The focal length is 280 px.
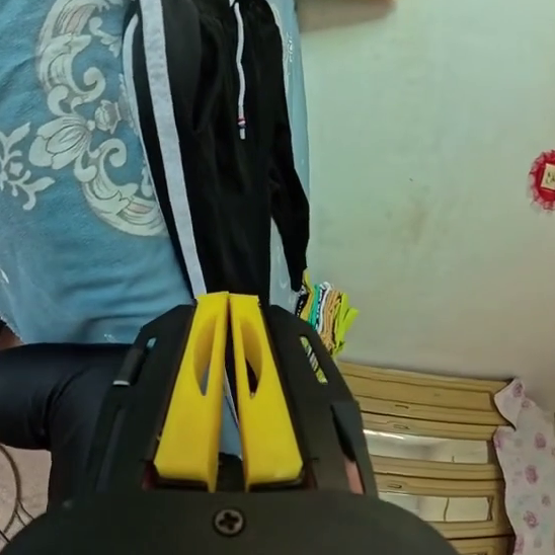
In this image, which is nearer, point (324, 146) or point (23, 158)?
point (23, 158)

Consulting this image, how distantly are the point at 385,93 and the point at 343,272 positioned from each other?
119.9 cm

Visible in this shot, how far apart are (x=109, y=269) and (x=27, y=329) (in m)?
0.232

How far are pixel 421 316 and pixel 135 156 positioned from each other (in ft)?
7.509

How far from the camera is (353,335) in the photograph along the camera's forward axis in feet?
8.027

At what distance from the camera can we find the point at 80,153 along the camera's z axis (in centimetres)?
19.9

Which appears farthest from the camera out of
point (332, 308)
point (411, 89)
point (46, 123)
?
point (332, 308)

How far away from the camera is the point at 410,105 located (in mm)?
1226

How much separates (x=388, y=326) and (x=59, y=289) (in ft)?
7.720

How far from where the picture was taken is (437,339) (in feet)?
7.297

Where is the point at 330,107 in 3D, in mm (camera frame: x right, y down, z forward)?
(296, -868, 1336)

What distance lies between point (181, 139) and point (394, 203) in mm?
1580

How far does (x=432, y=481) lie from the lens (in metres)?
1.607

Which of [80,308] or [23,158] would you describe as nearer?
[23,158]

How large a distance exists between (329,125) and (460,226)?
0.968 metres

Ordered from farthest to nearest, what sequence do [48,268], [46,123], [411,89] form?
1. [411,89]
2. [48,268]
3. [46,123]

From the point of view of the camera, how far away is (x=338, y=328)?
161.2cm

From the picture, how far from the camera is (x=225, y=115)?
44.3 cm

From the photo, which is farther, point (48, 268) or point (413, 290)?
point (413, 290)

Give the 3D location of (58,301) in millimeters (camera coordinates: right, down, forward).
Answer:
(-271, 24, 285)

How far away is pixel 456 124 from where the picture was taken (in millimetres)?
1209

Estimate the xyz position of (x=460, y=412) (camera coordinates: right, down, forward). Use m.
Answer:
(1.685, 1.129, 2.106)

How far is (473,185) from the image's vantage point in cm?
138.7
